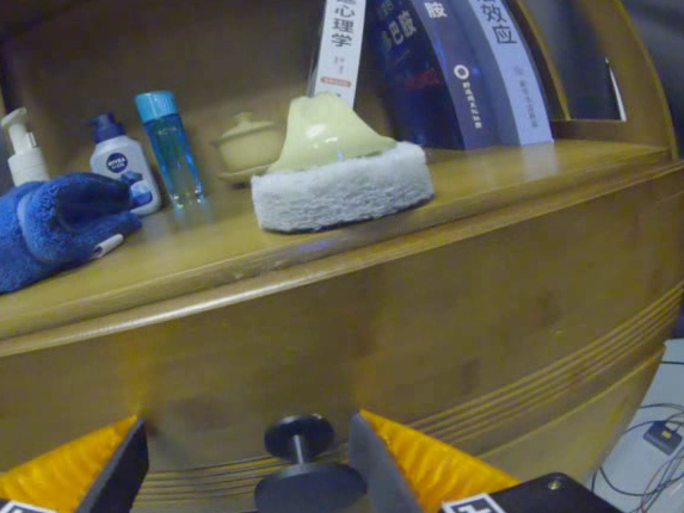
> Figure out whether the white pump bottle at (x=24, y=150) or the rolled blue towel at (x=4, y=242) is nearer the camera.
the rolled blue towel
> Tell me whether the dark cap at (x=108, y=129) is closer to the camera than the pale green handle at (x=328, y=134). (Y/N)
N
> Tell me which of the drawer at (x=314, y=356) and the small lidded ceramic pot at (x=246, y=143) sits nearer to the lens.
the drawer
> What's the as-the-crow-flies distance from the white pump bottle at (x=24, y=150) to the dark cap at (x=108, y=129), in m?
0.097 m
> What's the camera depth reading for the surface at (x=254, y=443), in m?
0.135 m
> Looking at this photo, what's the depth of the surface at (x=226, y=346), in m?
0.122 m
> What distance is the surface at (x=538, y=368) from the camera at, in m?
0.157 m
